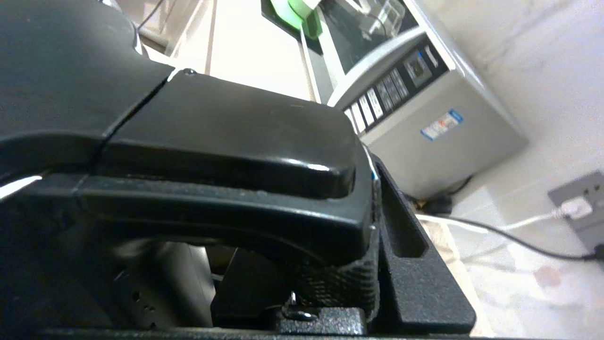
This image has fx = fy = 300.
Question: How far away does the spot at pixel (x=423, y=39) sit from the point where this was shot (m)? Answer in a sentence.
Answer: Relative to the camera, the spot at pixel (x=423, y=39) sits at a depth of 0.480m.

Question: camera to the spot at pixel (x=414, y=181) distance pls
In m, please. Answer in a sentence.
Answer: Relative to the camera, the spot at pixel (x=414, y=181) sits at a depth of 0.683m.

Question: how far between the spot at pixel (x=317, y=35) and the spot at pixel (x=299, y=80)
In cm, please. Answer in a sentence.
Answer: As the crow flies, the spot at pixel (x=317, y=35) to the spot at pixel (x=299, y=80) is 13.3cm.

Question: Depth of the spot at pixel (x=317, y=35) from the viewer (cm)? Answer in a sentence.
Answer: From the viewpoint of this photo, the spot at pixel (x=317, y=35) is 74.8cm away.

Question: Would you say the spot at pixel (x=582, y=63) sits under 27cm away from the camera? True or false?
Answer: false

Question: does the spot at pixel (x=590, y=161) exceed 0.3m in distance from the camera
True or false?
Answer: true

